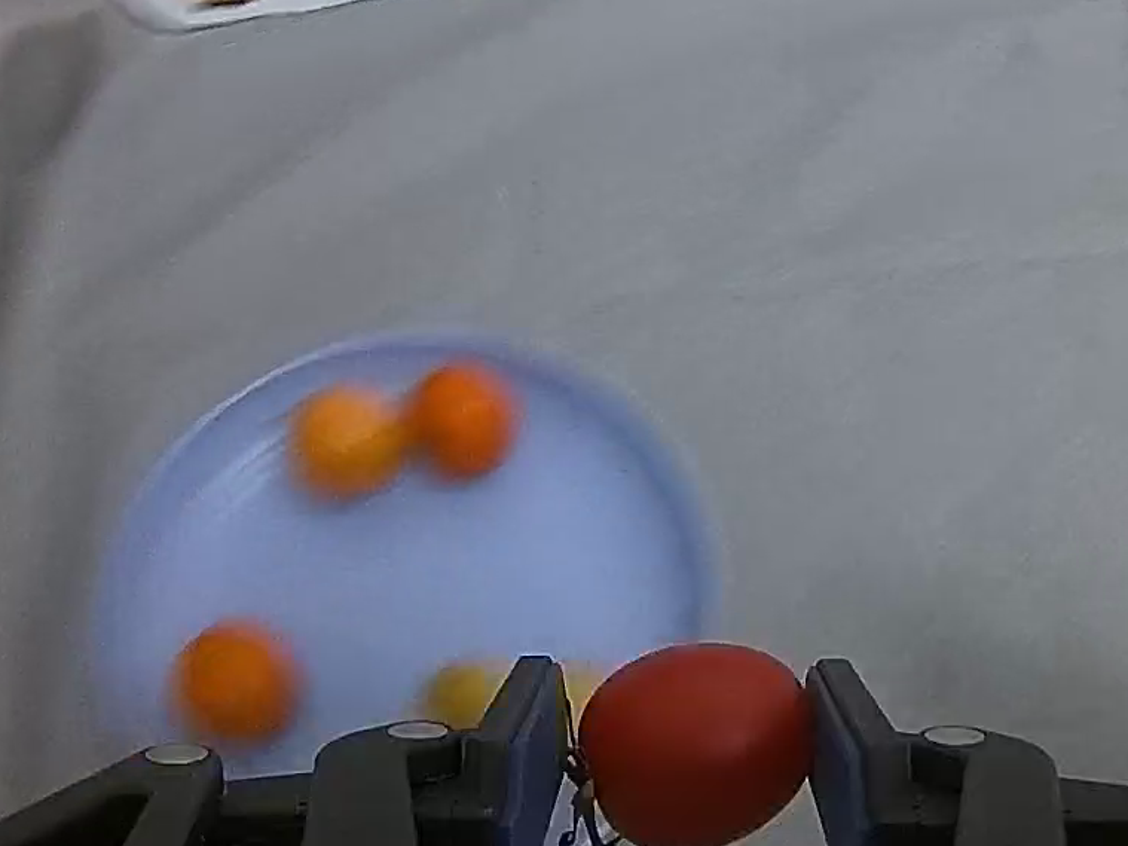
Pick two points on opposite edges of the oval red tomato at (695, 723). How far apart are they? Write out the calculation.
Actual size: about 2.7 cm
Edge pixels: (672, 645), (732, 843)
Apparent size = sqrt((732 - 672)^2 + (843 - 645)^2) = 207 px
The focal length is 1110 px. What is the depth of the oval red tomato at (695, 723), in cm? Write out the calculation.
Distance = focal length * actual size / apparent size = 1110 * 2.7 / 207 = 14.5 cm
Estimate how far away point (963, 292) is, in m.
0.427
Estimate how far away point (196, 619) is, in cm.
32.9
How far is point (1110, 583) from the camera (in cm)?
35.9
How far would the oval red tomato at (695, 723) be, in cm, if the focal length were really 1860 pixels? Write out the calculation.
Distance = focal length * actual size / apparent size = 1860 * 2.7 / 207 = 24.3 cm
